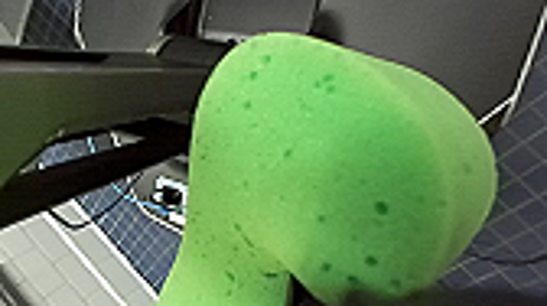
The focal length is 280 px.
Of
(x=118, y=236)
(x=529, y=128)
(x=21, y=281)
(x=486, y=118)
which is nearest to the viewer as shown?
(x=486, y=118)

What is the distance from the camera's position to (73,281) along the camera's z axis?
2.670ft

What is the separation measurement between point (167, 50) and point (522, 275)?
80.9 centimetres

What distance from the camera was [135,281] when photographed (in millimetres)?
922

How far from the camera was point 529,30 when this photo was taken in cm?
28.7

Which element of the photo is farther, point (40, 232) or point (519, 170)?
point (40, 232)

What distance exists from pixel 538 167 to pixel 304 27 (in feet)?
1.741

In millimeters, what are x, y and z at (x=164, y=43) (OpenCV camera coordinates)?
(-126, -139, 353)

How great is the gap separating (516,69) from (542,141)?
1.129ft

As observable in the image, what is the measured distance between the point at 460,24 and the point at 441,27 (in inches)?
0.73

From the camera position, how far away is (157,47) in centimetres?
35.0

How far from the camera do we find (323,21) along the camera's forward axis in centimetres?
34.8

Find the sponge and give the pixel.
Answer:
(343, 164)

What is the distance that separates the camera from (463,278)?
2.125 feet

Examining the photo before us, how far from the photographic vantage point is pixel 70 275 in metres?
0.820

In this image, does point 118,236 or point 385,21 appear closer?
point 385,21

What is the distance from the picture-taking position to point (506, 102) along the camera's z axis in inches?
12.09

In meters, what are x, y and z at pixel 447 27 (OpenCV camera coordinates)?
(0.200, -0.141, 0.310)
